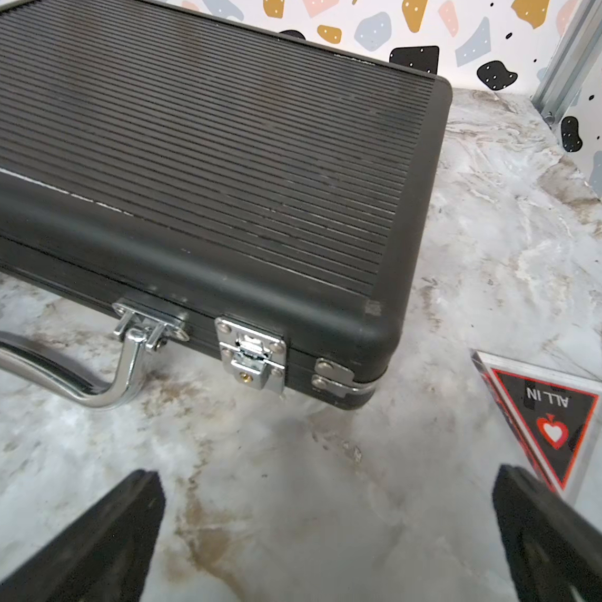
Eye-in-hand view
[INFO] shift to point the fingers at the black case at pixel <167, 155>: 7.3 centimetres to the left; 6.5 centimetres up
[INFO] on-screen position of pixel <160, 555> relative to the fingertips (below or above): below
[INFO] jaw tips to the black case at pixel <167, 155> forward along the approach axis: 9.9 centimetres
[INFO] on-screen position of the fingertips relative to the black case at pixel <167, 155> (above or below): below
